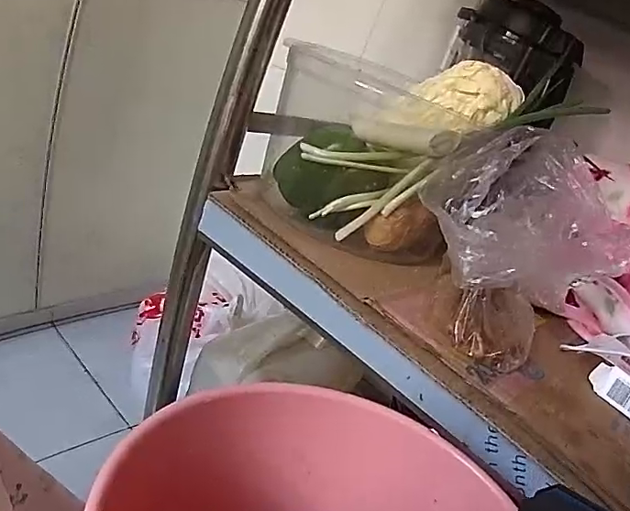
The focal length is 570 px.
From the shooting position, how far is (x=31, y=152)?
85.4 cm

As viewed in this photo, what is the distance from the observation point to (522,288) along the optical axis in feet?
1.42

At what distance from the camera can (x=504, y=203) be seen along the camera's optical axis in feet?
1.50

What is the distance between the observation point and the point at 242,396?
28.0cm

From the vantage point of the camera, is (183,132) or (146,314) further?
(183,132)

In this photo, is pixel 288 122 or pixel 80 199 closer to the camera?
pixel 288 122

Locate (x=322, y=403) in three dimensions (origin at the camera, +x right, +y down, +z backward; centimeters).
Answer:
(0.4, 8.1, -30.2)

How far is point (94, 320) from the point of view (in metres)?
1.13

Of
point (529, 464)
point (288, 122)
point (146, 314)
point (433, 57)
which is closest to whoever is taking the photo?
point (529, 464)

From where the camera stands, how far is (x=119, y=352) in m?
1.07

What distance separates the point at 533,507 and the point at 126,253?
3.484 ft

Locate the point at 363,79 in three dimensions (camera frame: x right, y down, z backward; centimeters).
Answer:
(3.5, -13.7, -41.9)

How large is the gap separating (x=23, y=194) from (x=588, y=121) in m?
0.87

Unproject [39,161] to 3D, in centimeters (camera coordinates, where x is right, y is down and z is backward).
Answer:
(-45.8, -18.4, -87.6)

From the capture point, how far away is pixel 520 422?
0.35 metres

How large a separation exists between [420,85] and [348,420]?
1.115 ft

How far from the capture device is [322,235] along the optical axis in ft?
1.64

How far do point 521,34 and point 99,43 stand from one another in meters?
0.64

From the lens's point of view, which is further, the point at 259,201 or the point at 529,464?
the point at 259,201

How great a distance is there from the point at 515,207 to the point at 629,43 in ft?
1.22

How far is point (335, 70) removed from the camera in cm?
46.3

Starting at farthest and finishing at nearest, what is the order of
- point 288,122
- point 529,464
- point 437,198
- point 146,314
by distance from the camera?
point 146,314 > point 288,122 > point 437,198 > point 529,464

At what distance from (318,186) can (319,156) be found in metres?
0.03
